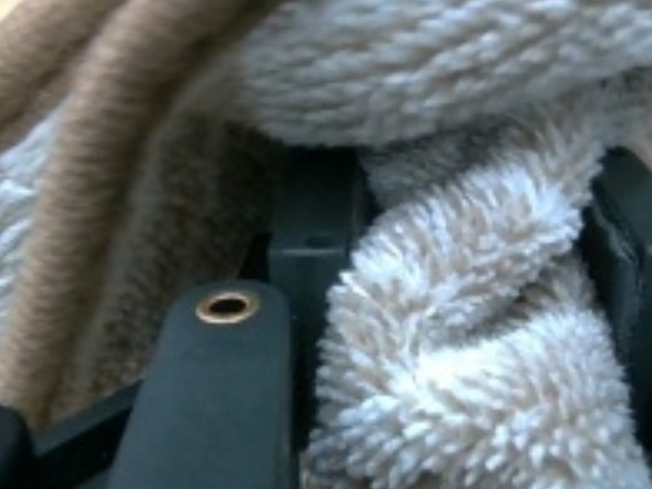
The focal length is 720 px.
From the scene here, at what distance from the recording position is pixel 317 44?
0.079 m

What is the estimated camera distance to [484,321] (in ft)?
0.260

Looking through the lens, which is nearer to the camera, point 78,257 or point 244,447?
point 244,447

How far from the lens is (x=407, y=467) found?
0.237 ft

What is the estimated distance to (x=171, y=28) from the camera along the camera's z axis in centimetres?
7.7

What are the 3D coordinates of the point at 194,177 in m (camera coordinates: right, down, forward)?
(-0.016, -0.008, 0.091)

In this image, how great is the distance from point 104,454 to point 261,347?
19mm

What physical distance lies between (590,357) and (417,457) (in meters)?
0.022

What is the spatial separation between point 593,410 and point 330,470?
0.028 meters

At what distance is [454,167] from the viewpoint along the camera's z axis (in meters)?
0.086

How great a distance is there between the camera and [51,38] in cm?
8.4

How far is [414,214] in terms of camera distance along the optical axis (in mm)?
83

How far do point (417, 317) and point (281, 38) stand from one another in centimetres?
3.4

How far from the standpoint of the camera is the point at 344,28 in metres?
0.078

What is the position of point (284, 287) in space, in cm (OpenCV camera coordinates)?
(-0.4, 0.5, 8.0)

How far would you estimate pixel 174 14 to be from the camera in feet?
0.250

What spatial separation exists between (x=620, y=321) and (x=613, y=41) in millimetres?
31

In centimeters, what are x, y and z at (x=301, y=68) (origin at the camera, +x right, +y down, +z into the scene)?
(-0.3, -2.0, 8.0)

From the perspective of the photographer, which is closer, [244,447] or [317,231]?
[244,447]

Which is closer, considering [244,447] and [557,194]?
[244,447]
